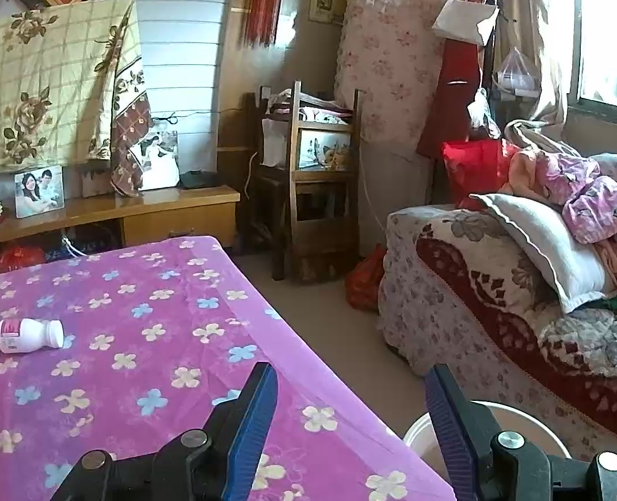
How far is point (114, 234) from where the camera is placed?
1.453 m

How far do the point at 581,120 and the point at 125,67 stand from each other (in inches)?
80.23

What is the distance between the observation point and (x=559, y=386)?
54.4 cm

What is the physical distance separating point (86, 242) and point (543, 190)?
178.1cm

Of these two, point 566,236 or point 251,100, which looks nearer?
point 566,236

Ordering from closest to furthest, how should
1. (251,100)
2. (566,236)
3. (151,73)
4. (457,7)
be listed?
(566,236)
(457,7)
(151,73)
(251,100)

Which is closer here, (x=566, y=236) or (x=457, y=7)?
(x=566, y=236)

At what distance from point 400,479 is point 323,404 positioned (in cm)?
12.5

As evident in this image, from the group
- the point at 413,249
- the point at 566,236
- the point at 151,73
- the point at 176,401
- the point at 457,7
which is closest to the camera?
the point at 176,401

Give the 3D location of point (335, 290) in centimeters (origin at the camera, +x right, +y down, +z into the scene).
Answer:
(12.5, 18.2, 161.8)

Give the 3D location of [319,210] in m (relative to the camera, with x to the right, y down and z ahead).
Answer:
(0.053, -0.196, 1.718)

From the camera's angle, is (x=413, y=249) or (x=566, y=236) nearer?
(x=566, y=236)

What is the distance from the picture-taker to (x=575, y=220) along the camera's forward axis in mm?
713

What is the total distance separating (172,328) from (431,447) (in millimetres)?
441

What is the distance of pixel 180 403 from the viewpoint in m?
0.350

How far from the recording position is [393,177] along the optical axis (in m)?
1.746

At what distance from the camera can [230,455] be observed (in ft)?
0.237

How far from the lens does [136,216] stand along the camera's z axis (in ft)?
4.549

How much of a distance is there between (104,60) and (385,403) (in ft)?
5.773

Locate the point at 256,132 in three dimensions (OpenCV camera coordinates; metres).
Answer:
(-0.280, -0.622, 1.787)

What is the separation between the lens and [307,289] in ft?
5.288

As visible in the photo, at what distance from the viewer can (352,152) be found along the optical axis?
165.6 centimetres
